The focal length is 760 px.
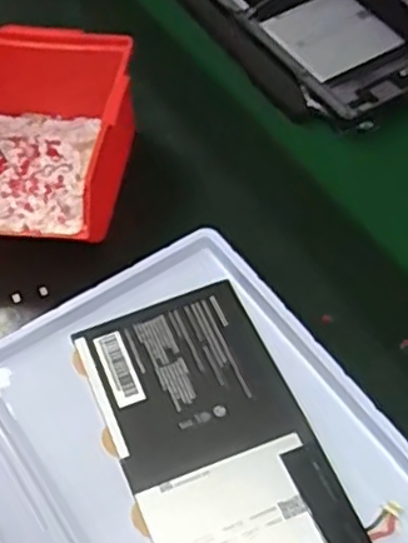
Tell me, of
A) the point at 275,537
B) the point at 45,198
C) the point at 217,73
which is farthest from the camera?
the point at 217,73

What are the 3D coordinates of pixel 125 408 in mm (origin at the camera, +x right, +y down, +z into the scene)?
(-39, 69, 376)

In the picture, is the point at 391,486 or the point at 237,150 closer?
the point at 391,486

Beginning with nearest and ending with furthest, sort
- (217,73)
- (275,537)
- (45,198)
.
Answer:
(275,537) → (45,198) → (217,73)

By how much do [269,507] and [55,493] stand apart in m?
0.102

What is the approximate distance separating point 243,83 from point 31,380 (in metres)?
0.267

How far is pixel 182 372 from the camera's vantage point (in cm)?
38.7

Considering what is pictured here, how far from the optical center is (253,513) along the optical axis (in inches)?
13.52

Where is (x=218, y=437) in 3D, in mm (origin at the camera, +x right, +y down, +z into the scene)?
(7, 81, 365)

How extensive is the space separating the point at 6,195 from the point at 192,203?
0.377 feet

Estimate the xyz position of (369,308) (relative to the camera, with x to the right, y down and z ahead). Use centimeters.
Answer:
(9.0, 2.1, 42.1)

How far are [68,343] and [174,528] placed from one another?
11.5 cm

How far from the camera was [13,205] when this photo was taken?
1.541 feet

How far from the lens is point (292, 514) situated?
343 millimetres

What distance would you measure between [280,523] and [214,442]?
0.050 m

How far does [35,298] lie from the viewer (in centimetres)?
43.9

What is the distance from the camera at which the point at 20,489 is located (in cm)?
35.1

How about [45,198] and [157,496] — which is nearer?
[157,496]

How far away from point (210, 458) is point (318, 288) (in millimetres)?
124

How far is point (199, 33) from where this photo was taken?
22.46 inches

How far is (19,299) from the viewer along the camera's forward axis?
17.21 inches

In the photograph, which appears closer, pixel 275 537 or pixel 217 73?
pixel 275 537

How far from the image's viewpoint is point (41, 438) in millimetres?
367
